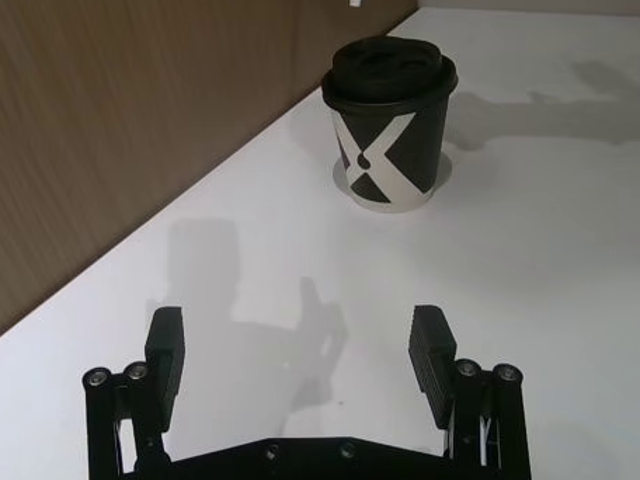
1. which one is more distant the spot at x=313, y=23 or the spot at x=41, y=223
spot at x=313, y=23
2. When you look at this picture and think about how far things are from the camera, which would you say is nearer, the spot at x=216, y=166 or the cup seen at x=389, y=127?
cup seen at x=389, y=127
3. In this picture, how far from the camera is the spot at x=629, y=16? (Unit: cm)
66.3
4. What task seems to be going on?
The open gripper seems to be approaching a paper cup to pick it up.
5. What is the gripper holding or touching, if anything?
Nothing, it is empty
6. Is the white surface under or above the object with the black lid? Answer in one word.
Under
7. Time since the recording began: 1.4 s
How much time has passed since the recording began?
1.4 seconds
